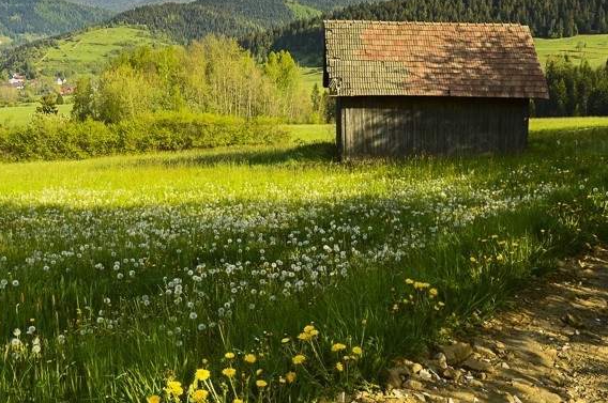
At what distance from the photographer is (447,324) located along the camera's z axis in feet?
16.7

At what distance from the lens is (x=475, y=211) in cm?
1075

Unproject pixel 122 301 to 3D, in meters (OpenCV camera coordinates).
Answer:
(-2.23, 1.24, 6.37)

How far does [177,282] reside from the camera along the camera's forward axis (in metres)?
6.45

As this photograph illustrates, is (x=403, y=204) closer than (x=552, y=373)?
No

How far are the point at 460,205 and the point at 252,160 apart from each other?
19.9 meters

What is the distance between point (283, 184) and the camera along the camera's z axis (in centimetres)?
1891

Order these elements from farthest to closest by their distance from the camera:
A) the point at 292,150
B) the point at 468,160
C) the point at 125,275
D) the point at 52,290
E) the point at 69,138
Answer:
the point at 69,138
the point at 292,150
the point at 468,160
the point at 125,275
the point at 52,290

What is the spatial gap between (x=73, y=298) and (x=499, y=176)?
1427 cm

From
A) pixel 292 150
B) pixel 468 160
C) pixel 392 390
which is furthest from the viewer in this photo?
pixel 292 150

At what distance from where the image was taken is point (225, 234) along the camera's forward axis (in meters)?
10.1

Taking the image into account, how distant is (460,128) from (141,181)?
1644 cm

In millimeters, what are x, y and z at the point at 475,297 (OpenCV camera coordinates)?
(1838, 1032, 5586)

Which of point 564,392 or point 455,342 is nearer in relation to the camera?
point 564,392

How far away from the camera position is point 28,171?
105 feet

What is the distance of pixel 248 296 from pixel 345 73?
22890mm

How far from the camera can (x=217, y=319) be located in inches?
204

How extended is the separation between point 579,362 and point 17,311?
221 inches

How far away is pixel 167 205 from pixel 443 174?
1004 cm

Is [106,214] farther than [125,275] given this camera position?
Yes

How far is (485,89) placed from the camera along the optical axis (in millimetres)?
27032

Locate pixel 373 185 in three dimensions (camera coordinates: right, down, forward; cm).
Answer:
(227, -53, 1722)

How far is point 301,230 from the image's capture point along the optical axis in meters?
10.4
